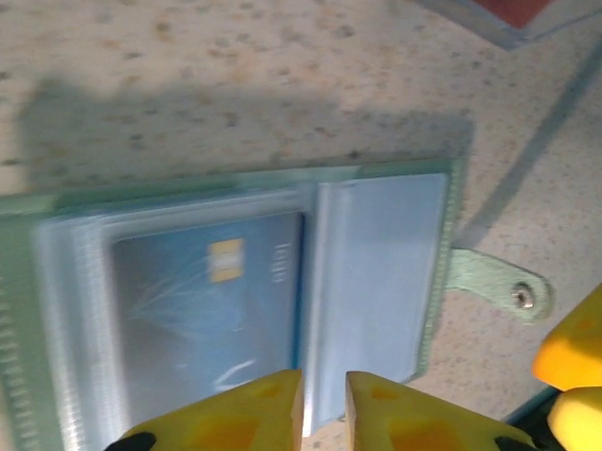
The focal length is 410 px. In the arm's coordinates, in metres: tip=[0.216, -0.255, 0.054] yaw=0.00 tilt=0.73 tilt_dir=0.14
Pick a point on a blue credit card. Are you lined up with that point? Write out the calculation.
Blue credit card: at (206, 294)
Where the gripper would land if lowered vertically: (245, 329)
Gap right in the picture ≈ -0.010 m
Gap up in the picture ≈ 0.015 m
Picture right, in the arm's axes = (cos(yaw), sin(yaw)) = (cos(0.00), sin(0.00)) = (1.000, 0.000)
Picture up, in the arm's axes = (-sin(yaw), cos(yaw)) = (0.000, 1.000)
Move = gap right · picture right + gap up · picture up = -0.010 · (1.000, 0.000) + 0.015 · (0.000, 1.000) = (-0.010, 0.015) m
Target = tip + move = (0.216, -0.255) + (-0.010, 0.015) = (0.206, -0.240) m
Distance to move = √((-0.010)² + 0.015²) = 0.018 m
Lined up (within 0.02 m)? 0.018 < 0.02, so yes
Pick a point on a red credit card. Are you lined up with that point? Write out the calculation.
Red credit card: at (517, 5)
Where the gripper would land if lowered vertically: (245, 329)
Gap right in the picture ≈ 0.112 m
Gap up in the picture ≈ 0.090 m
Picture right, in the arm's axes = (cos(yaw), sin(yaw)) = (cos(0.00), sin(0.00)) = (1.000, 0.000)
Picture up, in the arm's axes = (-sin(yaw), cos(yaw)) = (0.000, 1.000)
Move = gap right · picture right + gap up · picture up = 0.112 · (1.000, 0.000) + 0.090 · (0.000, 1.000) = (0.112, 0.090) m
Target = tip + move = (0.216, -0.255) + (0.112, 0.090) = (0.328, -0.165) m
Distance to move = √(0.112² + 0.090²) = 0.144 m
Lined up (within 0.02 m)? 0.144 ≥ 0.02, so no
